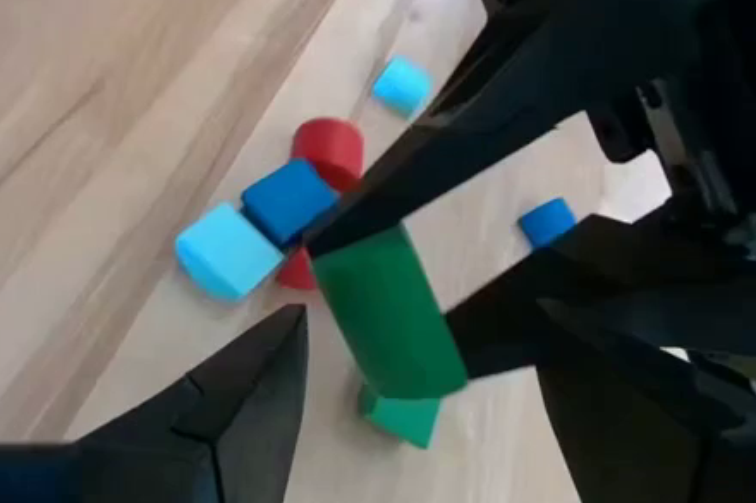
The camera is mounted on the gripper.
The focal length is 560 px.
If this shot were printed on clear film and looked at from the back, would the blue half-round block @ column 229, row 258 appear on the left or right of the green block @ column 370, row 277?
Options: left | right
right
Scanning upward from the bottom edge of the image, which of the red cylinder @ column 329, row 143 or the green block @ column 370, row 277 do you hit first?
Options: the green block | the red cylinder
the green block
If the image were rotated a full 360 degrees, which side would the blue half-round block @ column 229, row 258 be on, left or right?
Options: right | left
left
